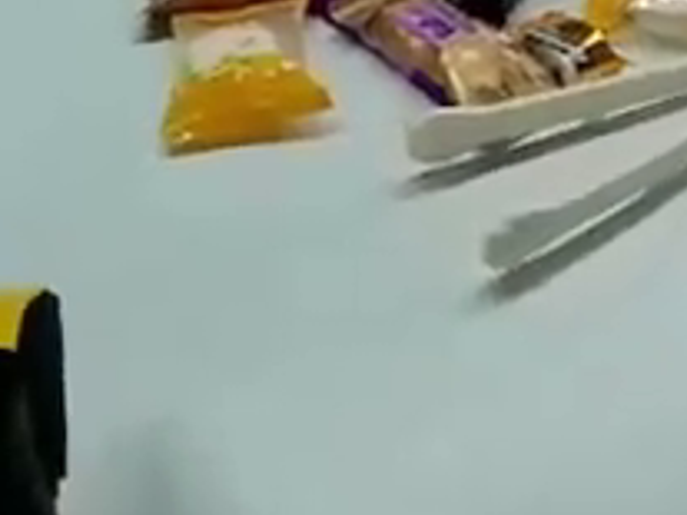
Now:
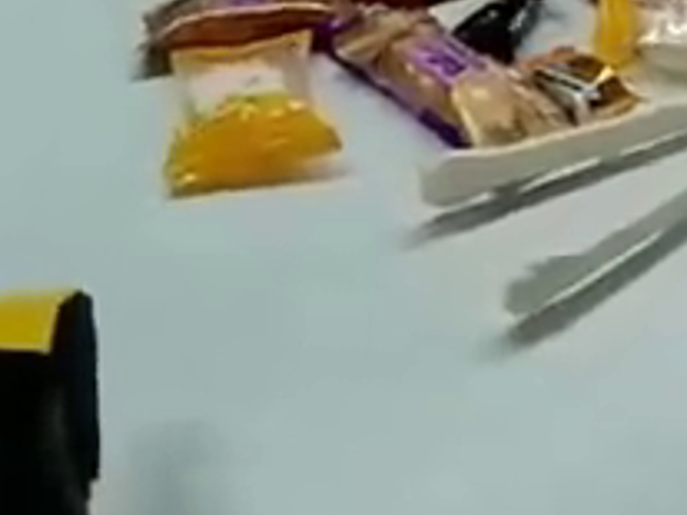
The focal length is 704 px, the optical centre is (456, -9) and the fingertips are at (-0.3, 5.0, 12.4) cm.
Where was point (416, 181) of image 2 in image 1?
[403, 137]
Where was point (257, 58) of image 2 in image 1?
[253, 20]
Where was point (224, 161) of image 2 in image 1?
[219, 119]
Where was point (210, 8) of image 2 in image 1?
out of view
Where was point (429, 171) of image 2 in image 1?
[415, 127]
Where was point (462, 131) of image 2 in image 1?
[450, 90]
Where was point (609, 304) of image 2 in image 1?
[590, 259]
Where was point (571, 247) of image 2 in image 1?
[554, 203]
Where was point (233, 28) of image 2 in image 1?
out of view
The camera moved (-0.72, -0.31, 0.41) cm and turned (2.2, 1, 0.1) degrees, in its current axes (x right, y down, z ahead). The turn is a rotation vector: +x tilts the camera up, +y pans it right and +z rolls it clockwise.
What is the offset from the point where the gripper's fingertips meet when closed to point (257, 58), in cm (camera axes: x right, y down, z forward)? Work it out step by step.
Match in image 1: (253, 20)
Lens distortion: small
With the camera's turn undone = (253, 20) rotated by (-2.2, -1, -0.1) degrees = (239, 48)
Shift in x = 239 - 257 = -18 px
Pixels from centre = 239 - 456 = -217 px
Depth = (focal length * move right - pixels from centre * move ahead) / shift = (704 * (-0.72) - (-217) * 0.41) / (-18) = (-506.88 - (-88.97)) / (-18) = -417.91 / (-18) = 23.2 cm
Right of the camera: about -6.8 cm
Down from the camera: about 2.2 cm
From the fingertips = (right, down, depth) - fingertips = (-6.8, 2.2, 23.2) - (-0.3, 5.0, 12.4) = (-6.5, -2.8, 10.8) cm
Between the fingers? no
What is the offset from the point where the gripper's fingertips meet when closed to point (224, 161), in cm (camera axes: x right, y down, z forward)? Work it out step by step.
Match in image 1: (219, 119)
Lens distortion: large, but it has little effect on this depth
With the camera's turn undone = (219, 119) rotated by (-2.2, -1, -0.1) degrees = (204, 148)
Shift in x = 204 - 224 = -20 px
Pixels from centre = 204 - 456 = -252 px
Depth = (focal length * move right - pixels from centre * move ahead) / shift = (704 * (-0.72) - (-252) * 0.41) / (-20) = (-506.88 - (-103.32)) / (-20) = -403.56 / (-20) = 20.2 cm
Right of the camera: about -7.1 cm
Down from the camera: about 5.2 cm
From the fingertips = (right, down, depth) - fingertips = (-7.1, 5.2, 20.2) - (-0.3, 5.0, 12.4) = (-6.8, 0.2, 7.8) cm
Between the fingers? no
